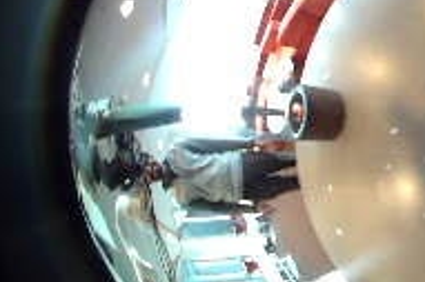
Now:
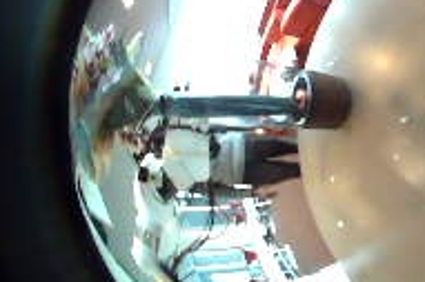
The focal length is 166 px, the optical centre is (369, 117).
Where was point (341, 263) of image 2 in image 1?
[341, 270]
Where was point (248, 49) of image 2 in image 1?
[246, 61]
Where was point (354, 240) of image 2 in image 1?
[354, 249]
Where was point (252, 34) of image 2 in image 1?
[249, 45]
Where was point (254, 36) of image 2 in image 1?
[251, 47]
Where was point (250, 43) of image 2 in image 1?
[248, 54]
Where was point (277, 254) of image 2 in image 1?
[278, 264]
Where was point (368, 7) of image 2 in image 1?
[361, 19]
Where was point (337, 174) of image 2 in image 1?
[334, 184]
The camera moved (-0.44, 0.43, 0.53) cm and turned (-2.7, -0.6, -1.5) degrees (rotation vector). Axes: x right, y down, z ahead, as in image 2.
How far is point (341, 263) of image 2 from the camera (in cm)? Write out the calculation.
Match in image 1: (341, 270)
Lens distortion: too large to triangulate
Estimated depth: about 33.0 cm
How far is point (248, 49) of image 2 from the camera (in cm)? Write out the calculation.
Match in image 1: (246, 61)
Lens distortion: too large to triangulate
Estimated depth: about 387.7 cm
